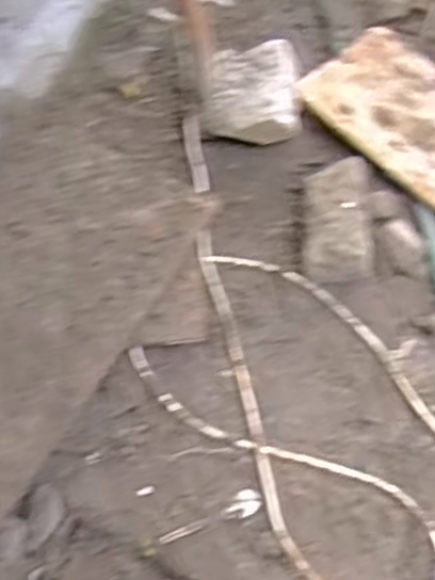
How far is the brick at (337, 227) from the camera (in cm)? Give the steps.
Opposite edges: (333, 162), (340, 282)
True span ≈ 19.6 cm
Span in the image = √((340 − 333)² + (282 − 162)²) = 120 px
Focal length ≈ 820 px
Depth = focal length × true span ÷ span in the image = 820 × 19.6 ÷ 120 = 133.9 cm
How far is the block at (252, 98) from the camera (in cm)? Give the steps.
Opposite edges: (265, 41), (265, 145)
True span ≈ 18.2 cm
Span in the image = 145 − 41 = 104 px
Depth = focal length × true span ÷ span in the image = 820 × 18.2 ÷ 104 = 143.5 cm
